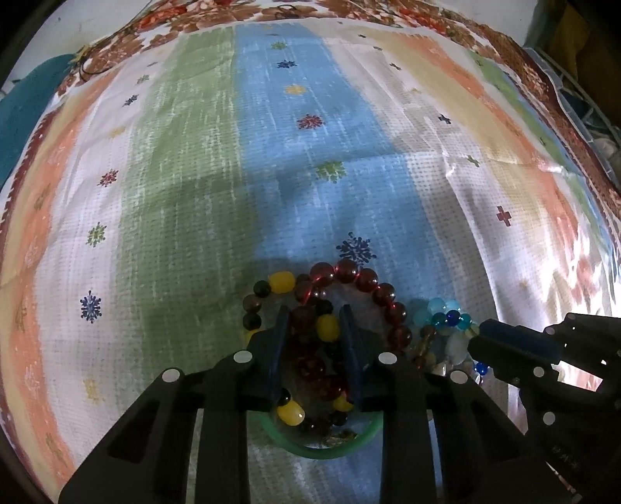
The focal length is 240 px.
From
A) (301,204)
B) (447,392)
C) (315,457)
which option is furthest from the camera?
(301,204)

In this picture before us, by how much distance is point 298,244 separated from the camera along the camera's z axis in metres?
0.132

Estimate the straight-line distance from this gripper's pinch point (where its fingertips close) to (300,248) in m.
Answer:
0.040

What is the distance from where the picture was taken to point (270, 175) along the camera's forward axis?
146mm

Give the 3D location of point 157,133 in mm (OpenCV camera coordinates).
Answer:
(-136, -107, 154)

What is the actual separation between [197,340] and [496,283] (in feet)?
0.635

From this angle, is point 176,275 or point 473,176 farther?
point 473,176

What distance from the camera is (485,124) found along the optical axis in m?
0.202

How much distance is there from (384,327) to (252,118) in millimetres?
178

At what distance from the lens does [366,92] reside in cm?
18.5

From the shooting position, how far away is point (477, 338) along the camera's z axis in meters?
0.099

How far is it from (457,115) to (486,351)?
0.235m

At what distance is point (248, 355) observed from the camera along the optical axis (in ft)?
0.254

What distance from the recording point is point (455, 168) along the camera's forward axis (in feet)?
0.520

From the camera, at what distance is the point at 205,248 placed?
0.127m

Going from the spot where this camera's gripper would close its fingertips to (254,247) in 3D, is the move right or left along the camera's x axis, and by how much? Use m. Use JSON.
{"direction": "left", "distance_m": 0.033}

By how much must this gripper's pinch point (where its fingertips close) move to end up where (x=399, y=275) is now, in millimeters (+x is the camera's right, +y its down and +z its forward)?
(49, -24, 0)

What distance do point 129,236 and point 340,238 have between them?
13.9cm

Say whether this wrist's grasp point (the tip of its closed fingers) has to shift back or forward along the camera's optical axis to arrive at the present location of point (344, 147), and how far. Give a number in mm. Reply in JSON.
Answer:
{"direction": "forward", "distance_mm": 27}

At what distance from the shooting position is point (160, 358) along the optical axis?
103 millimetres

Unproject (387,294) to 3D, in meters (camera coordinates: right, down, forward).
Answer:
(0.038, 0.019, 0.120)

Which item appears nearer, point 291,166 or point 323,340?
point 323,340

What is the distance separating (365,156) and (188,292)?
0.471 feet

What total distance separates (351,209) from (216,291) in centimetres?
9.1

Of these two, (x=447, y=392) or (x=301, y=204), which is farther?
(x=301, y=204)

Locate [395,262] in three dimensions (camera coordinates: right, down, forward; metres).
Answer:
(0.047, 0.003, 0.133)

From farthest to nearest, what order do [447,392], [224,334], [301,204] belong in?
[301,204]
[224,334]
[447,392]
